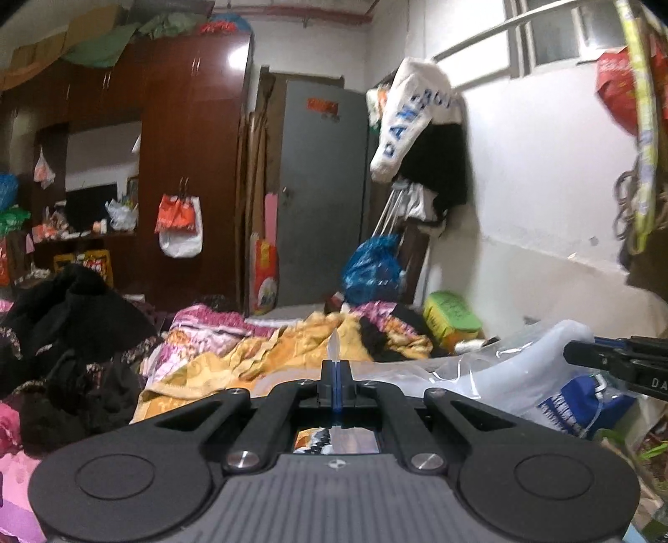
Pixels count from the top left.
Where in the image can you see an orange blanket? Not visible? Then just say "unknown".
<259, 355>

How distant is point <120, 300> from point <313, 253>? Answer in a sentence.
That's roughly 5.9 feet.

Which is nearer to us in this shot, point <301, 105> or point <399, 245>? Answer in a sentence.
Point <399, 245> is the nearer one.

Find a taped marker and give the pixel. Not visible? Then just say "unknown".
unknown

